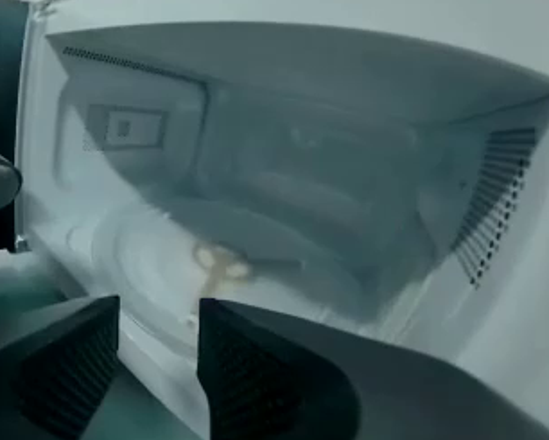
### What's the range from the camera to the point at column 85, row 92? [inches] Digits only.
7.2

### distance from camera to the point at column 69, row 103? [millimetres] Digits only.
172

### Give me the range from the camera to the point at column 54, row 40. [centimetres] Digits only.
12.8

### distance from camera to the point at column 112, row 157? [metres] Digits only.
0.265

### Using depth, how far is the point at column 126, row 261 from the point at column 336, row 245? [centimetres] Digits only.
24.6

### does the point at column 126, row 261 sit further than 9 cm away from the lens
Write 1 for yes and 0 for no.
1

